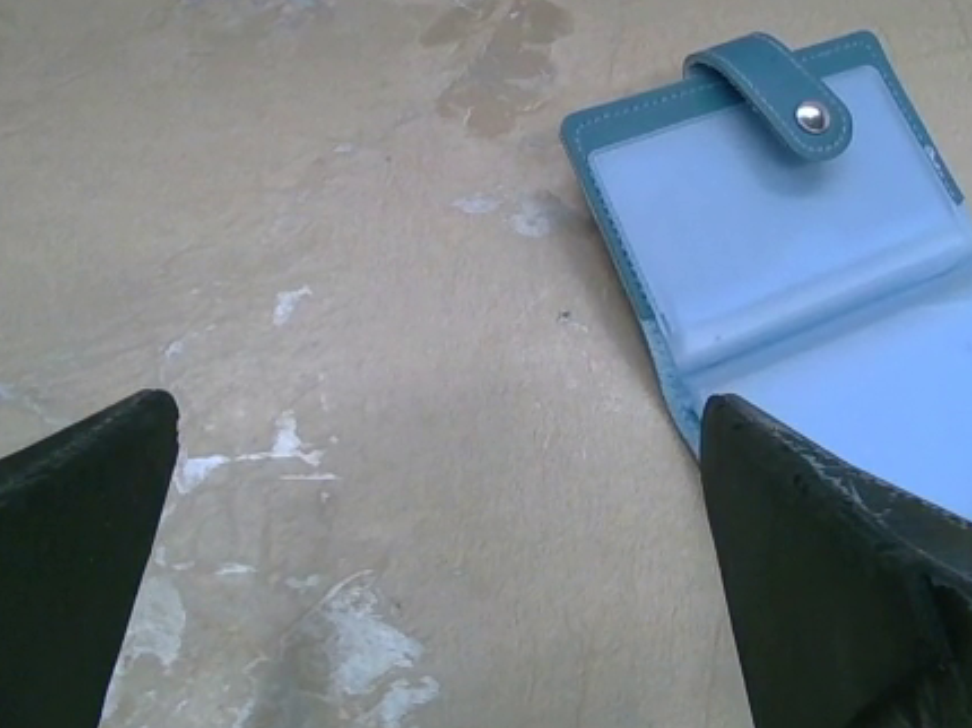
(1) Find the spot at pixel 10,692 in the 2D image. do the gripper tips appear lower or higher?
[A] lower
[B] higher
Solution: [B] higher
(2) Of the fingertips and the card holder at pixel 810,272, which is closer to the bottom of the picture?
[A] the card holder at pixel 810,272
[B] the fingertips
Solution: [B] the fingertips
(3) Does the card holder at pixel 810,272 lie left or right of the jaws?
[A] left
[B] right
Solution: [B] right
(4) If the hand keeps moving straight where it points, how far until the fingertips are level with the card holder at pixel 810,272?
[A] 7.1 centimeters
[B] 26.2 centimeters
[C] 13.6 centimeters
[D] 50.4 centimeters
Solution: [A] 7.1 centimeters
